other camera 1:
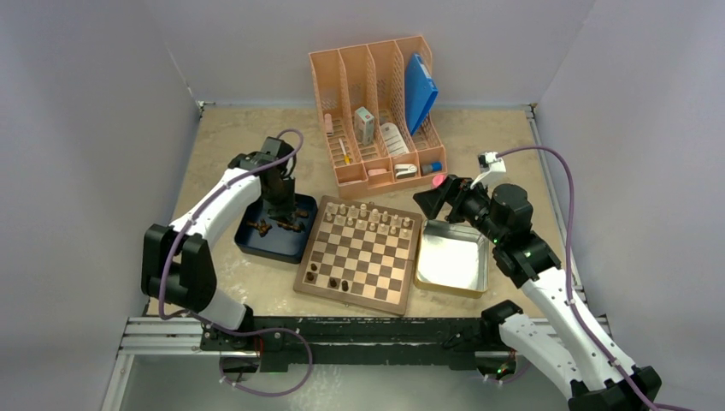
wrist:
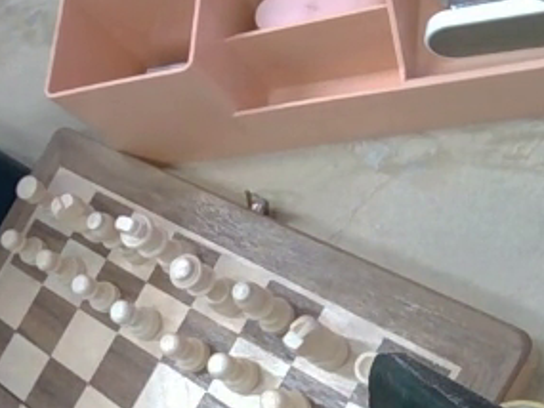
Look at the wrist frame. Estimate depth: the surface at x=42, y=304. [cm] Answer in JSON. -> {"value_cm": 43.7}
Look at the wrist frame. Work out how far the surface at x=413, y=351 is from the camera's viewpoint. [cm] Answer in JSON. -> {"value_cm": 34.7}
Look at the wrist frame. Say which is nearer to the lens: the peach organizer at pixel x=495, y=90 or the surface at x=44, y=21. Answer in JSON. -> {"value": "peach organizer at pixel x=495, y=90"}
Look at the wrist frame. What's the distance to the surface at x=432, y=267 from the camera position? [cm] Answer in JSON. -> {"value_cm": 38.4}
